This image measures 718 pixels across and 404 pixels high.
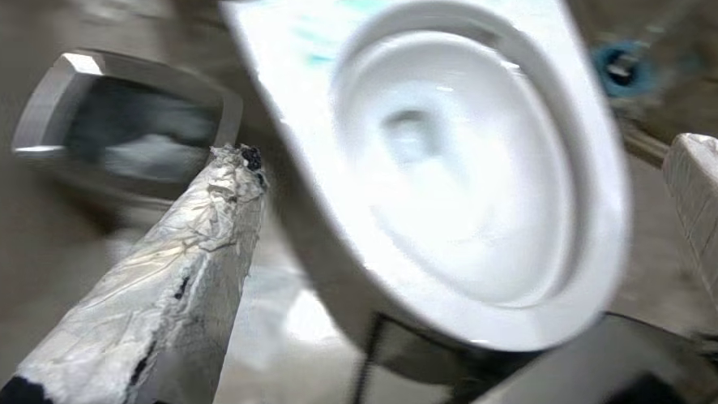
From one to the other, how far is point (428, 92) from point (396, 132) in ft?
0.255

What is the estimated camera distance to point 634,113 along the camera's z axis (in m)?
0.983

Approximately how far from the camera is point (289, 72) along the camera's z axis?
586 mm

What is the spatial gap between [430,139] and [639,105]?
47.8 cm

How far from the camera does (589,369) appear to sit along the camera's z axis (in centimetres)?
67.7

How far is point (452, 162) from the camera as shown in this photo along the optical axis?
75.4cm

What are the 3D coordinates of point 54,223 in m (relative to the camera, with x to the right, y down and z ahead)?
(-0.401, 0.028, 0.745)

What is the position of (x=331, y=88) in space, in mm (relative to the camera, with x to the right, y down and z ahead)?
(-29, -126, 589)

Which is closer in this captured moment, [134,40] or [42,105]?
[42,105]

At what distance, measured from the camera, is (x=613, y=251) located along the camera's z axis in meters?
0.530

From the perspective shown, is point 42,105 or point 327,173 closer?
point 327,173

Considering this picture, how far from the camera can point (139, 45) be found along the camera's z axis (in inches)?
41.39

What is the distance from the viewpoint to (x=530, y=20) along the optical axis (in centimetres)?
63.8

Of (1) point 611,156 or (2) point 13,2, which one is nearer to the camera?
(1) point 611,156

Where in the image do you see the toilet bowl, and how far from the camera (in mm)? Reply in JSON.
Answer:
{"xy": [596, 210], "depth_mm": 574}

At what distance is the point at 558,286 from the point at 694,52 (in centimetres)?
51.1

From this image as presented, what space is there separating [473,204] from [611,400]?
31.6cm

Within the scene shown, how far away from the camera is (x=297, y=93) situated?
580mm
